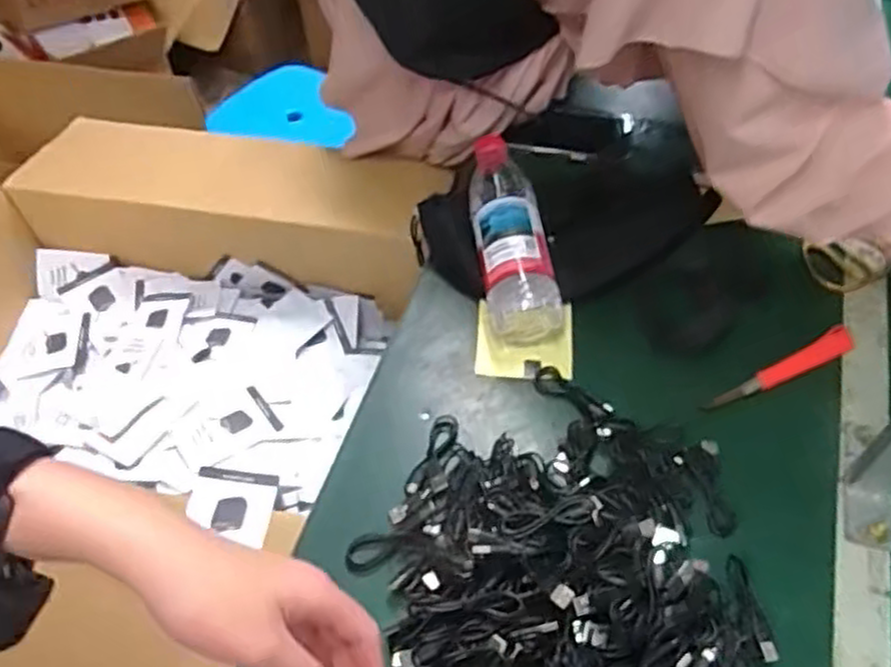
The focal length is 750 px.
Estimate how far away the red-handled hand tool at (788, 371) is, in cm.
65.9
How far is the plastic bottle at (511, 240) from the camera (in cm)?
70.5
